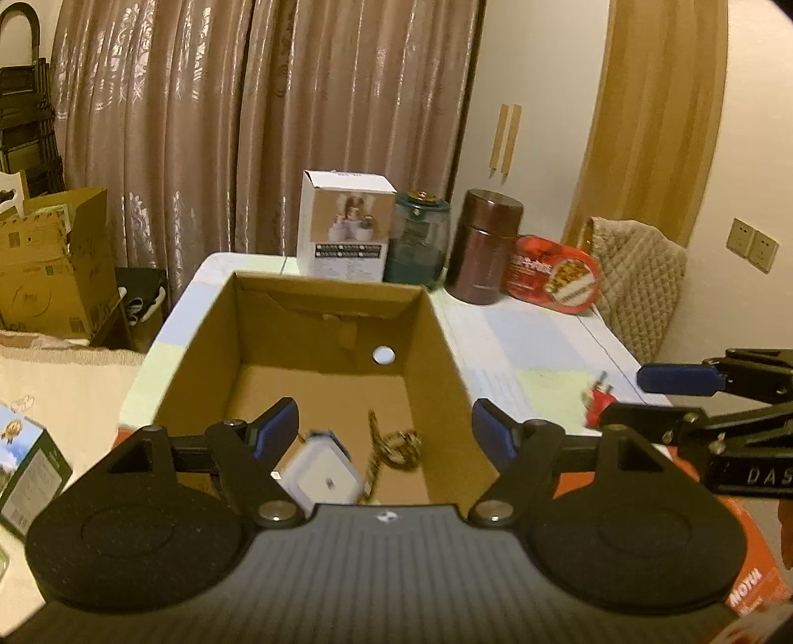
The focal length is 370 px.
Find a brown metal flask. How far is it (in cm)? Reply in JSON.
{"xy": [485, 236], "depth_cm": 61.6}
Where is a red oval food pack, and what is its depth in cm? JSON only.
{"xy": [554, 276], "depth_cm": 68.1}
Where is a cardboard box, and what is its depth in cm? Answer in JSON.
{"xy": [345, 209], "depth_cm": 54.8}
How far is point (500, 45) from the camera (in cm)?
100.2
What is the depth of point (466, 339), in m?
0.568
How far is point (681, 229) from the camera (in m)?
0.811
